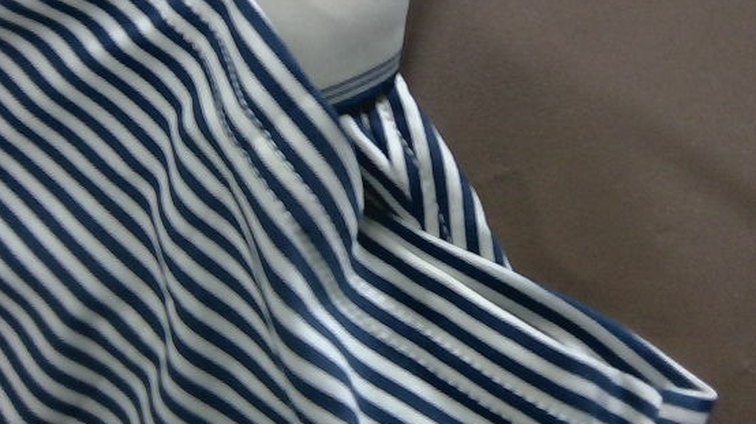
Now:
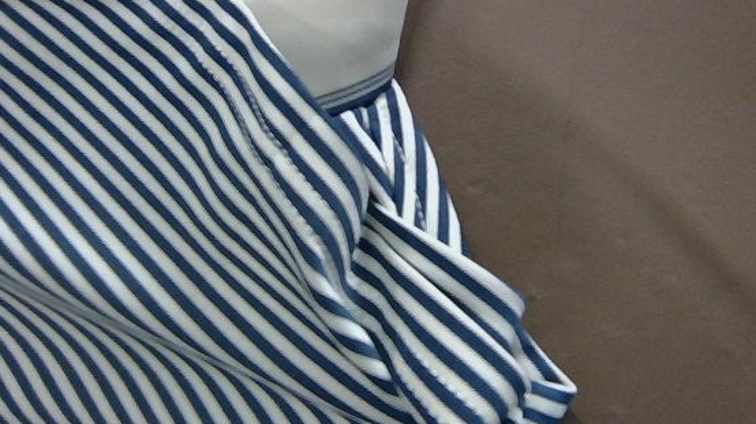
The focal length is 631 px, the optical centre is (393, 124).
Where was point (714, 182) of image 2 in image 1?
out of view
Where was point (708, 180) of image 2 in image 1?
out of view
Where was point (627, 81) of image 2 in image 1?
out of view
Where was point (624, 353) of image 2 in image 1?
out of view
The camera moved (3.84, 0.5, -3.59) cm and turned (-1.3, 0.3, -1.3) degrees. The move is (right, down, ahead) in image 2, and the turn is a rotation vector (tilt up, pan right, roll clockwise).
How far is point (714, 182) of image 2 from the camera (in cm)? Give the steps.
Match in image 1: out of view, so can't triangulate
Depth ~ 18.0 cm
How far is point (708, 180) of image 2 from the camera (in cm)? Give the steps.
Match in image 1: out of view, so can't triangulate
Depth ~ 18.1 cm
